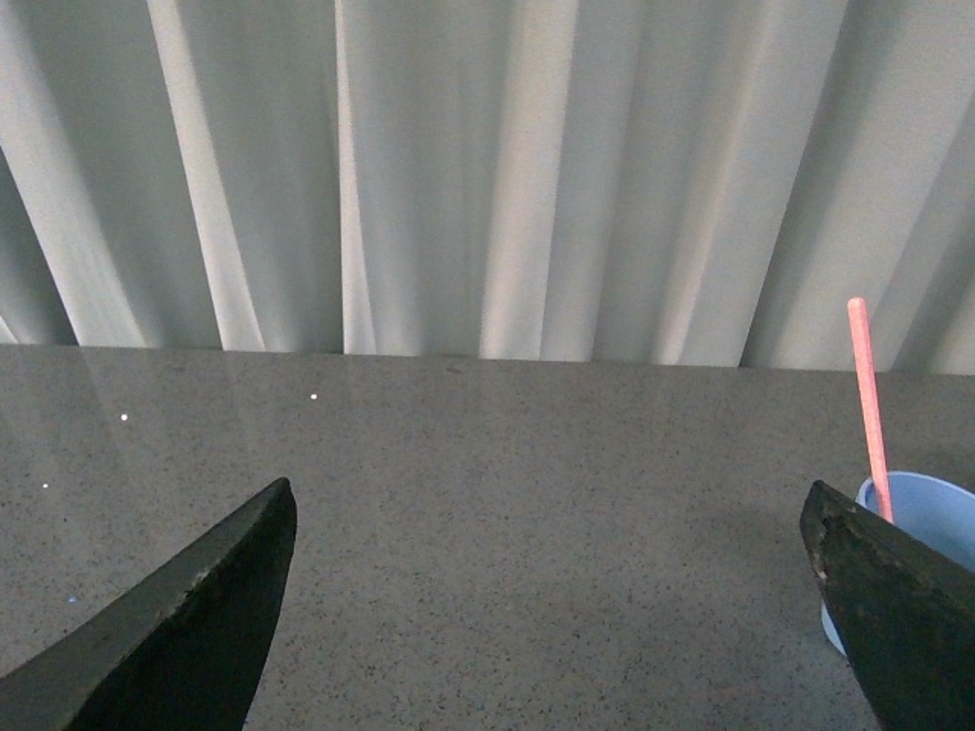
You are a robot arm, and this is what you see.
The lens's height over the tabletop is 0.333 m.
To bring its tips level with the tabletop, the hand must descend 0.262 m.
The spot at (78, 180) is 0.183 m above the tabletop.
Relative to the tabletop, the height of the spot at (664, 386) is 0.000 m.
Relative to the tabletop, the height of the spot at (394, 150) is 0.217 m.
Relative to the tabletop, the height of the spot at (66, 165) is 0.197 m.
